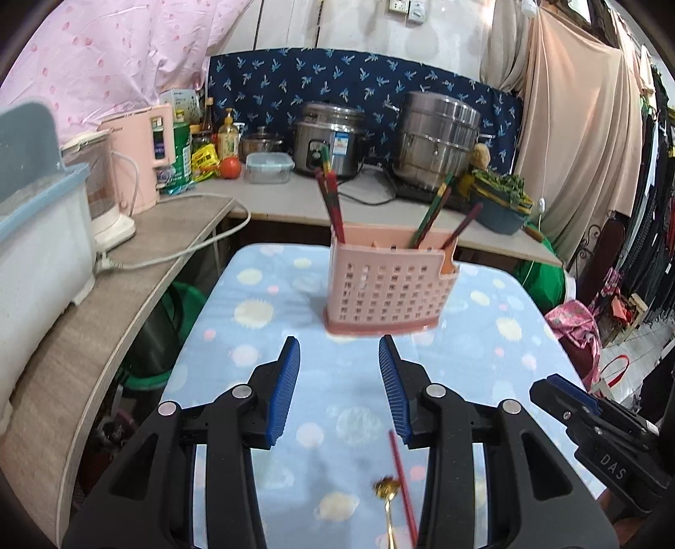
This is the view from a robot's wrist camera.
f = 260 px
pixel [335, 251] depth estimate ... 29.8 cm.
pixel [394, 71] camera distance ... 80.7 cm.
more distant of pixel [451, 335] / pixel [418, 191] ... Pixel [418, 191].
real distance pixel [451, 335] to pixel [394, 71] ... 102.1 cm.
